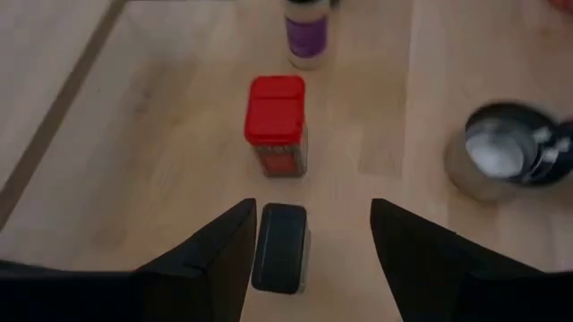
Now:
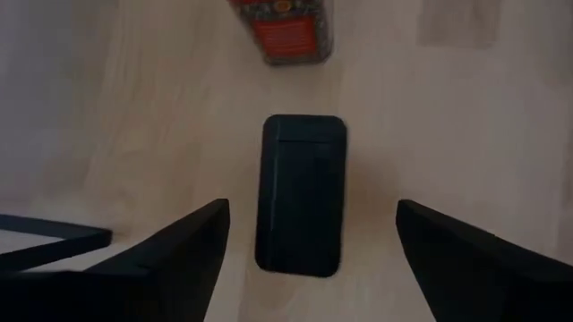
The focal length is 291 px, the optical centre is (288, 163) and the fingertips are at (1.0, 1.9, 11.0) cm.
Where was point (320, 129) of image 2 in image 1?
[293, 212]
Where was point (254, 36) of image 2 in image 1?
[260, 160]
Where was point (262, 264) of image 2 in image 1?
[255, 284]
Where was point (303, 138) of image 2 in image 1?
[284, 215]
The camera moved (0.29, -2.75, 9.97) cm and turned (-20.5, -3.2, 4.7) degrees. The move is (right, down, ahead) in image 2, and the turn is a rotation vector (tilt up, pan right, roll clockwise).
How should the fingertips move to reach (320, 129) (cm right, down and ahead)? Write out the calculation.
In image 1: (293, 212)
Lens distortion: small
With the camera's turn undone = (293, 212) rotated by (20.5, 3.2, -4.7) degrees = (309, 106)
Disparity in y = 106 - 129 = -23 px
Pixels from centre = 106 - 163 = -57 px
Depth = (focal length * move down - pixels from centre * move ahead) / disparity = (291 * (-2.75) - (-57) * 9.97) / (-23) = (-800.25 - (-568.29)) / (-23) = -231.96 / (-23) = 10.1 cm
Right of the camera = (x - centre x) * depth / focal length = (320 - 288) * 10.1 / 291 = 1.1 cm
Down from the camera = (y - centre y) * depth / focal length = (129 - 163) * 10.1 / 291 = -1.2 cm
From the fingertips = (right, down, depth) - fingertips = (1.1, -1.2, 10.1) - (1.0, 1.9, 11.0) = (0.1, -3.1, -0.9) cm
Would the fingertips close on that exact spot? no
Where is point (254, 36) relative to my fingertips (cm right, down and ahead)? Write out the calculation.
In image 1: (260, 160)
Lens distortion: small, but there's too little parallax to triangulate reliably
Depth by eye ≈ 15.8 cm
Right of the camera = (x - centre x) * depth / focal length = (254 - 288) * 15.8 / 291 = -1.8 cm
Down from the camera = (y - centre y) * depth / focal length = (36 - 163) * 15.8 / 291 = -6.9 cm
From the fingertips = (right, down, depth) - fingertips = (-1.8, -6.9, 15.8) - (1.0, 1.9, 11.0) = (-2.8, -8.8, 4.8) cm
Would the fingertips close on that exact spot? no
